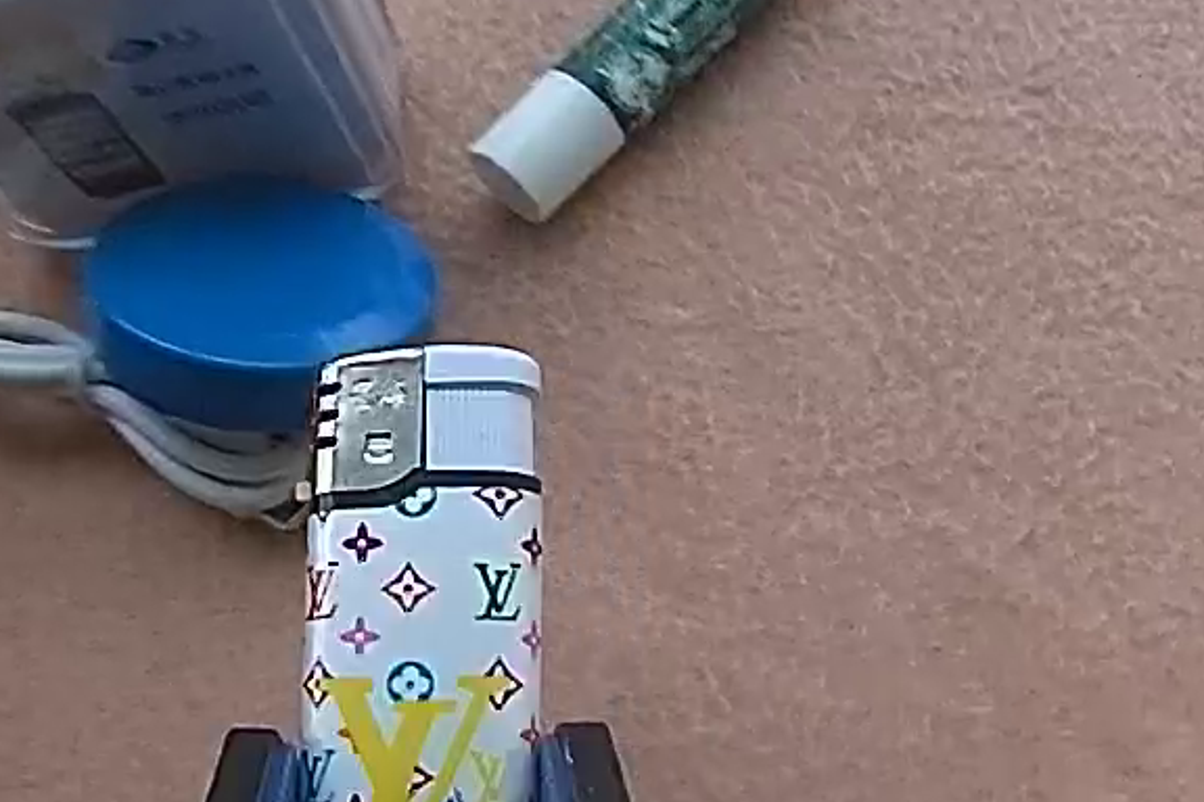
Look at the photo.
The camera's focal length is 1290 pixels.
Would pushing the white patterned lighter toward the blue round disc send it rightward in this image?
no
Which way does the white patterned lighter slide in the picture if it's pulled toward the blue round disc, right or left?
left
